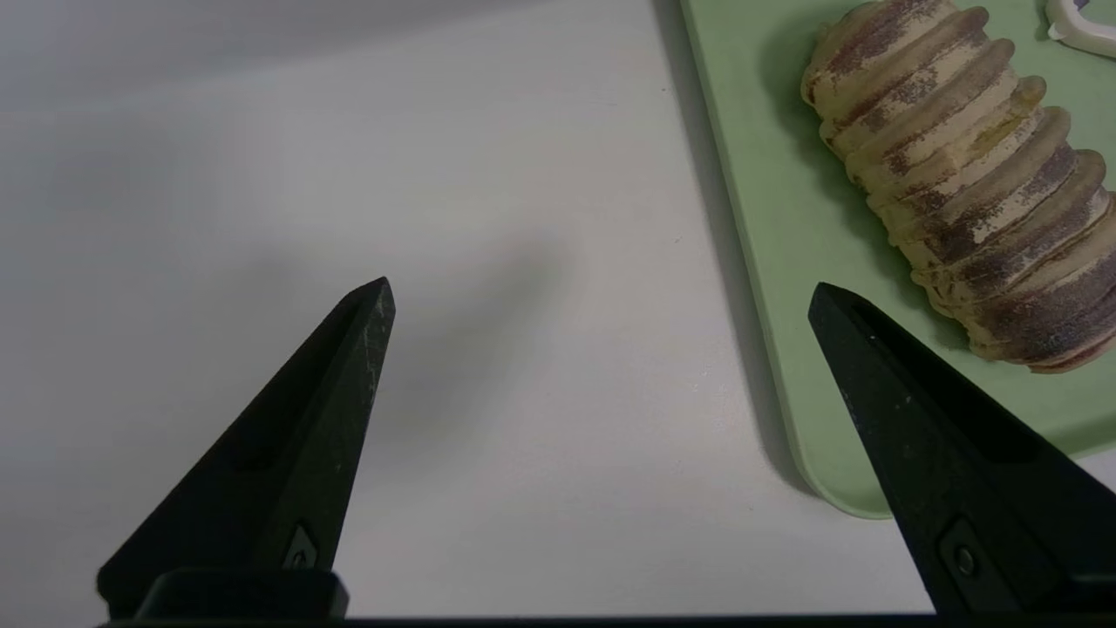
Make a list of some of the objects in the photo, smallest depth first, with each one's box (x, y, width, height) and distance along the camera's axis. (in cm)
brown ridged bread: [801, 0, 315, 372], 18.8 cm
green plastic tray: [684, 0, 432, 518], 21.9 cm

